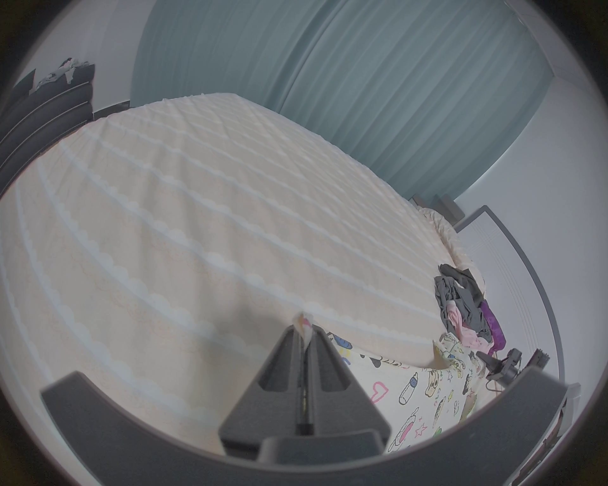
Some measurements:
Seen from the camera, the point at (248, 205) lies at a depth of 10 in.
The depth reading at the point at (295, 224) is 12 in.
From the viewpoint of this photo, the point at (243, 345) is 6 in away.
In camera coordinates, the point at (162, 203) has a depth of 7 in.
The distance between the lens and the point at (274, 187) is 13 in.
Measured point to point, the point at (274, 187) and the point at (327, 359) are 13 in apart.
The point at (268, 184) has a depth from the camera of 13 in.
